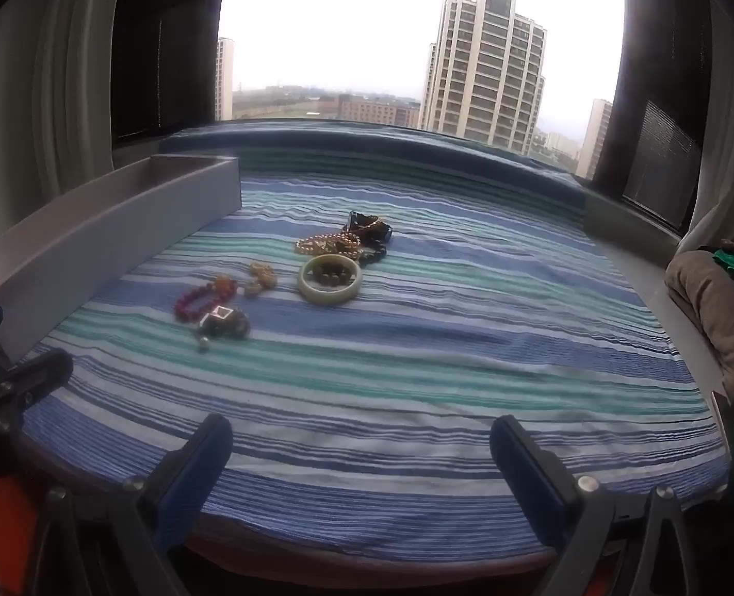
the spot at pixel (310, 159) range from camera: 74 centimeters.
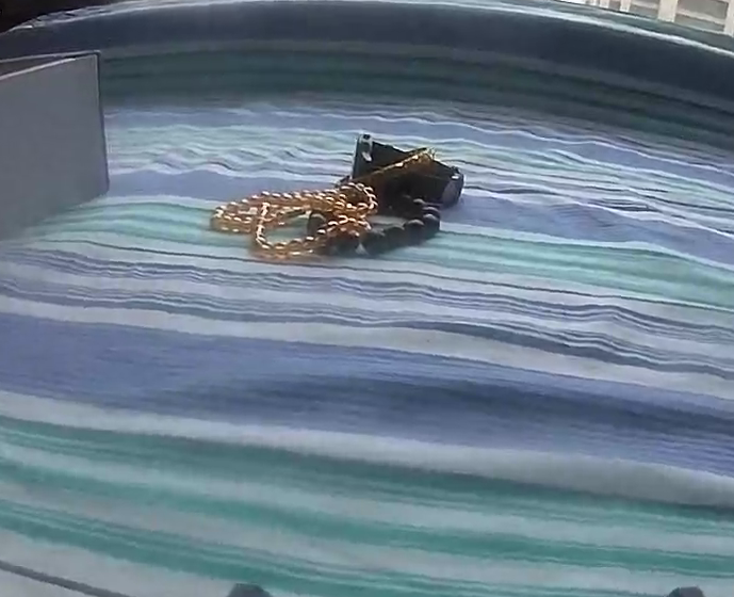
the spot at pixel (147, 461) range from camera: 19 centimeters.
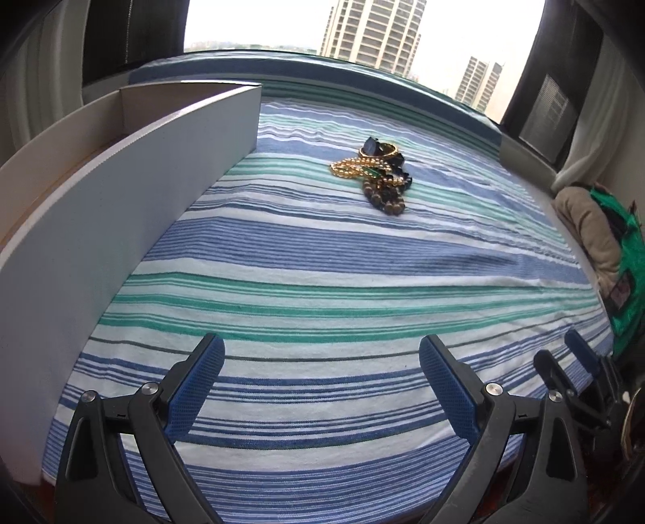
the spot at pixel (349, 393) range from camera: 15 centimeters.
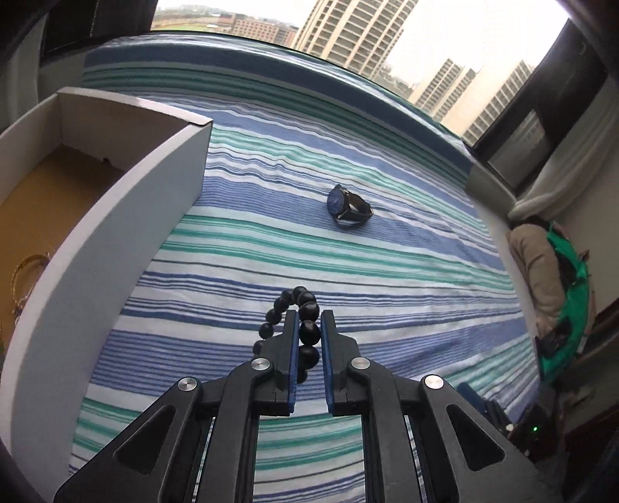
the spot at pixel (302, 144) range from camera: 42 centimeters.
